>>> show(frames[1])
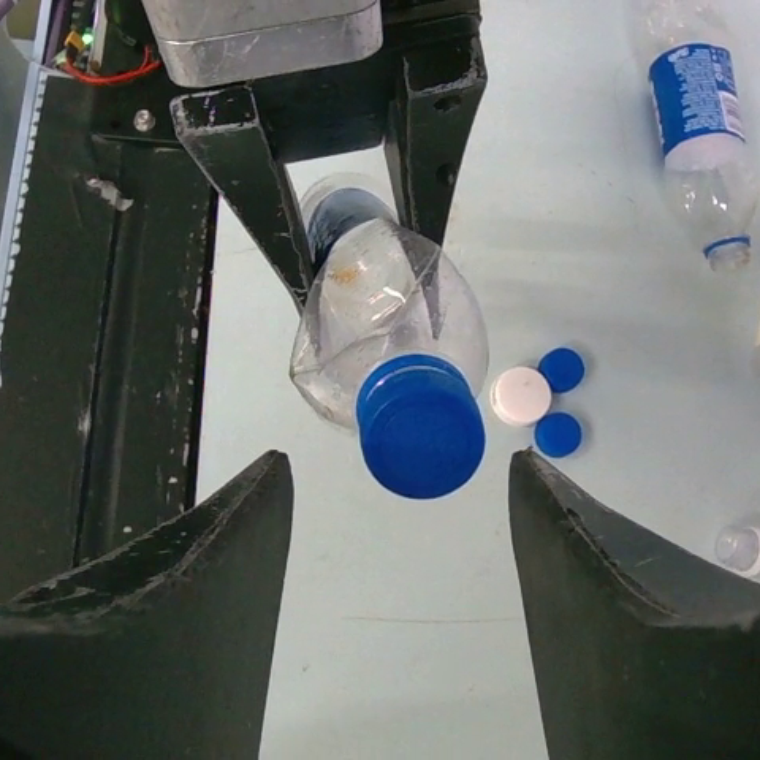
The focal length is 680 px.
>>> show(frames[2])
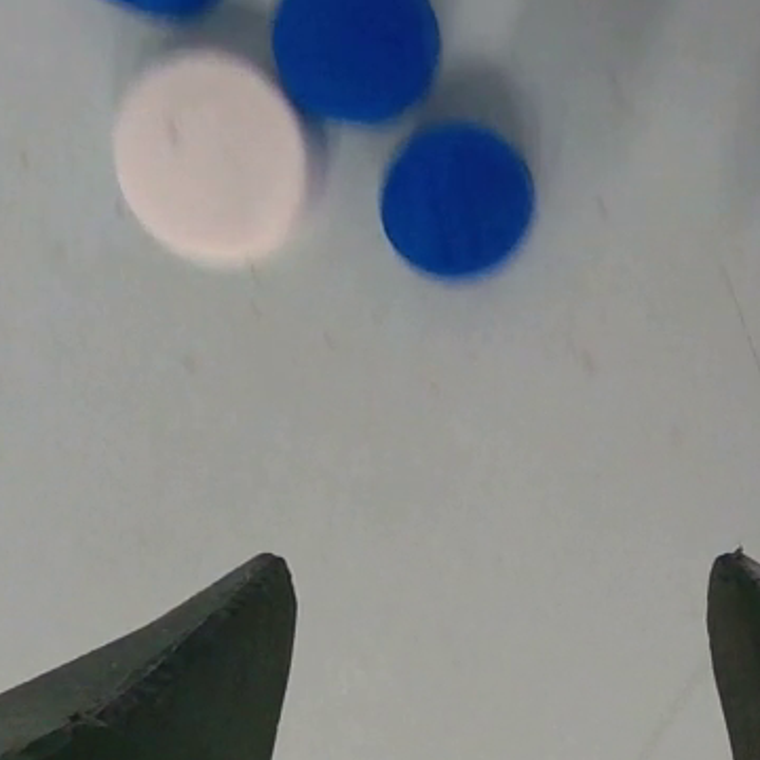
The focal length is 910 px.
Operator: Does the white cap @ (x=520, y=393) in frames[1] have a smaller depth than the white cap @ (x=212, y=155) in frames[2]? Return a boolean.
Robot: false
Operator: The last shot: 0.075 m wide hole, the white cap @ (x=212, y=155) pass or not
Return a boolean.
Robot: true
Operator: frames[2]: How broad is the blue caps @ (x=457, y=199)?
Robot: about 0.030 m
